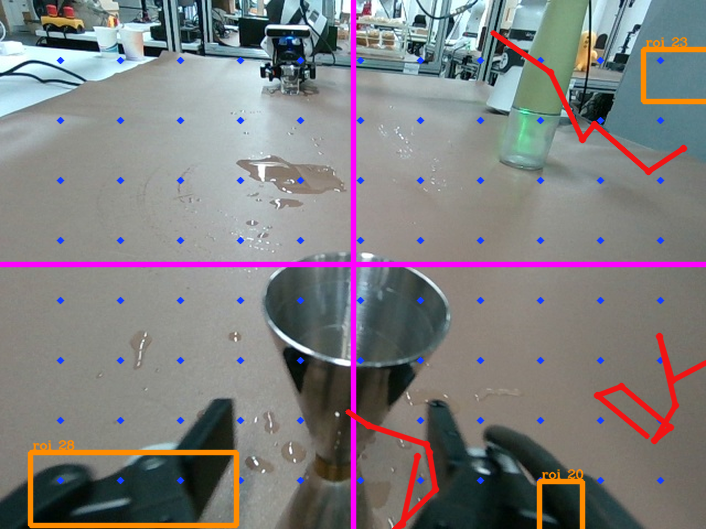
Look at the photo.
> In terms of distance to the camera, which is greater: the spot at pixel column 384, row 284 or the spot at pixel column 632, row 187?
the spot at pixel column 632, row 187
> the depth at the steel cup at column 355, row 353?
approx. 13.1 centimetres
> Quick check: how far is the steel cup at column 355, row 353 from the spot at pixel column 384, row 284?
approx. 2.3 centimetres
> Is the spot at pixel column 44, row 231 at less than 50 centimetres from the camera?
yes
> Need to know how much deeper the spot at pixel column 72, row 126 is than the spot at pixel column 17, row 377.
approx. 40.6 centimetres
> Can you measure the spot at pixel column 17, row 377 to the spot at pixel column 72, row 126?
approx. 54.4 centimetres
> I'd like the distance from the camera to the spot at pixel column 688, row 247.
approx. 45.5 centimetres
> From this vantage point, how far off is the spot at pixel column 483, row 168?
approx. 64.4 centimetres
